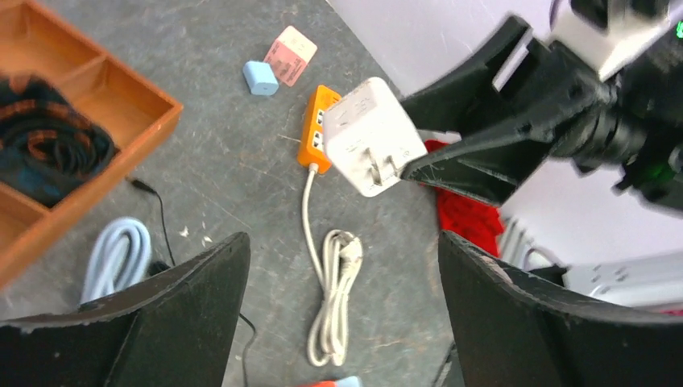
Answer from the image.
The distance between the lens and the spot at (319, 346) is 399 mm.
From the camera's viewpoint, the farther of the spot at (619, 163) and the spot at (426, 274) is the spot at (426, 274).
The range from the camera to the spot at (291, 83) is 582 mm.
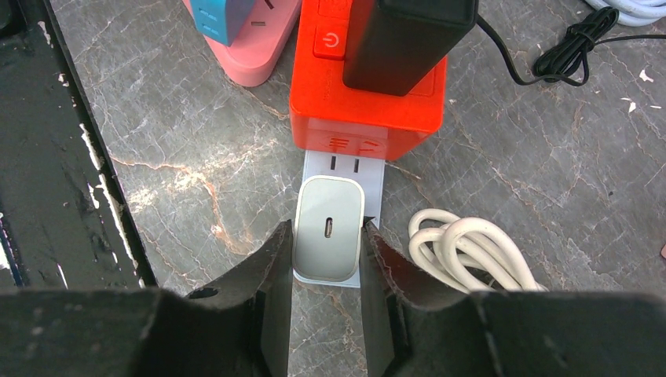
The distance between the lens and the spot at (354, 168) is 180 mm.
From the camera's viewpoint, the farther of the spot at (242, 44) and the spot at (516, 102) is the spot at (516, 102).
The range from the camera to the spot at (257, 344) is 63 mm.
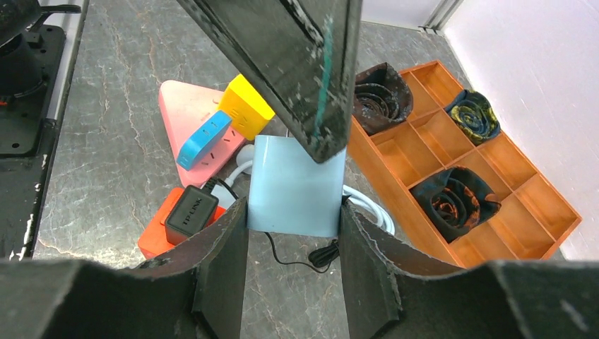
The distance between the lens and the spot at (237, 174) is 366 mm.
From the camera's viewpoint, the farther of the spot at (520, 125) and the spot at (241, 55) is the spot at (520, 125).
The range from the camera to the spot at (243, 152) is 372 mm.
